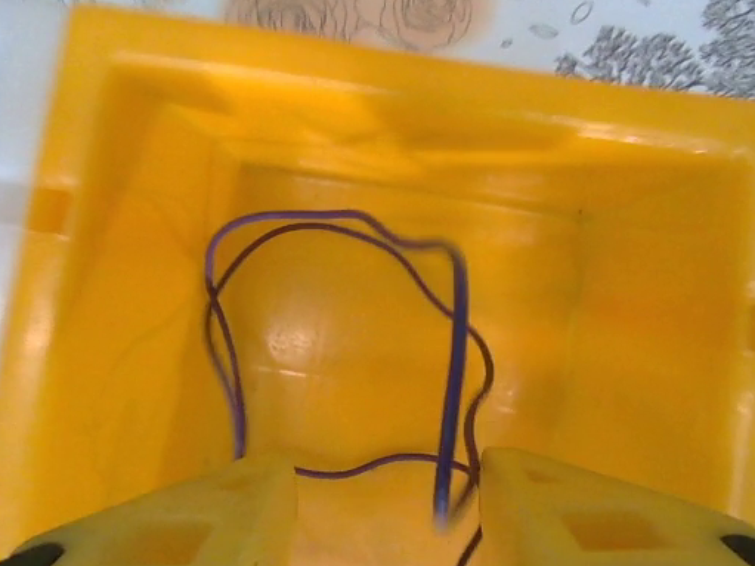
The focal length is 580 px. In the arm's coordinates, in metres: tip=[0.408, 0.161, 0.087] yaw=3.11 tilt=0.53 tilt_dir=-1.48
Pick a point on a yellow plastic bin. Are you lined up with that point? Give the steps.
Yellow plastic bin: pixel (624, 220)
Spot straight below the gripper: (403, 406)
Offset right in the image ≈ 0.053 m
Offset up in the image ≈ 0.047 m
Image right, in the arm's axes = (cos(yaw), sin(yaw)) = (cos(3.11), sin(3.11)) = (-1.000, 0.032)
Image up, in the arm's axes = (-sin(yaw), cos(yaw)) = (-0.032, -1.000)
Move = offset right * image right + offset up * image up = 0.053 * (-1.000, 0.032) + 0.047 * (-0.032, -1.000) = (-0.055, -0.045) m
New position = tip + move = (0.408, 0.161) + (-0.055, -0.045) = (0.353, 0.116) m
Length of the move = sqrt((-0.055)^2 + (-0.045)^2) = 0.071 m
Lined up (within 0.02 m)? 0.071 >= 0.02, so no
